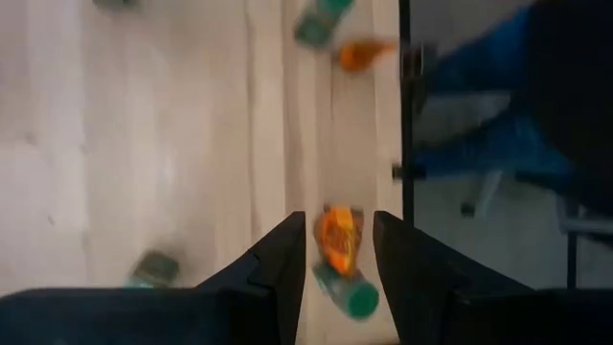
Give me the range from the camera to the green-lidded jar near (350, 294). 33.8 centimetres.
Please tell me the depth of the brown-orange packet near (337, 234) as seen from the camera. 38.2 centimetres.
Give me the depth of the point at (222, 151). 39.7 centimetres.
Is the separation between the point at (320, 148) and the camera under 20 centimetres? No.
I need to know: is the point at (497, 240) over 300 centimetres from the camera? No.
